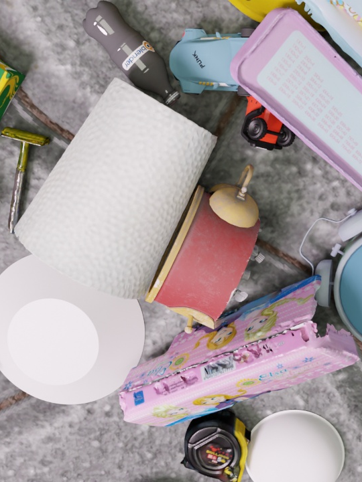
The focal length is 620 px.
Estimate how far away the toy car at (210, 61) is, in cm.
54.6
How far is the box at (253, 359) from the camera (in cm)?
59.6
